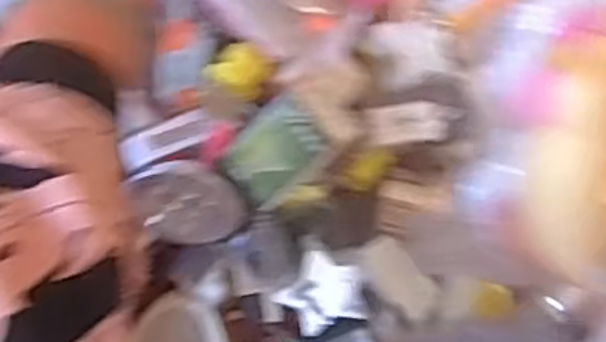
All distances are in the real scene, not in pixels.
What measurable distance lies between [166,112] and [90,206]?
1.158ft

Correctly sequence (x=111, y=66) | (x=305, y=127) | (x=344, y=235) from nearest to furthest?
1. (x=111, y=66)
2. (x=305, y=127)
3. (x=344, y=235)

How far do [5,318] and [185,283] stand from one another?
1.419 feet

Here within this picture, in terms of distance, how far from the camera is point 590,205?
239 millimetres

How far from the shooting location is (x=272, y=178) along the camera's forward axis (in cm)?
65.3

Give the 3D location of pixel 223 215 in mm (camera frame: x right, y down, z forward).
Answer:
(-60, 34, 684)

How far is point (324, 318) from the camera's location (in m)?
0.715

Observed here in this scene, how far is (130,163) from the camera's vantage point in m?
0.680

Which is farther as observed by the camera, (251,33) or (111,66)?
(251,33)

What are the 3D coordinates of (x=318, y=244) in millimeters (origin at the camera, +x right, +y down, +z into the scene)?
(12, 57, 704)

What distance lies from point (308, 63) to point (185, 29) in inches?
3.68

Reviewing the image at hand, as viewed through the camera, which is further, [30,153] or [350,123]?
[350,123]

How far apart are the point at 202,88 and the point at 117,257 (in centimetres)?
34.1

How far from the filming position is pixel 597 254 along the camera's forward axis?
0.788 ft

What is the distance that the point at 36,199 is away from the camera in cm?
34.8

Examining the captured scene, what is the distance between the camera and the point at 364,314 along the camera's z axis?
0.722 meters

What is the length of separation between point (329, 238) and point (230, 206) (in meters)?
0.081

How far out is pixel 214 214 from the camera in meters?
0.682

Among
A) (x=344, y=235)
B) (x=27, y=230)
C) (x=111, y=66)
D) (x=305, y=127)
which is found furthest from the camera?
(x=344, y=235)

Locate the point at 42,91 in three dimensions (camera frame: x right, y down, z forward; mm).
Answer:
(-111, -34, 387)

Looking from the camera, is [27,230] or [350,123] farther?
[350,123]

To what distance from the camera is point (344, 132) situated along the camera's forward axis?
2.090 feet

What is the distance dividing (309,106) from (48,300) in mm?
323
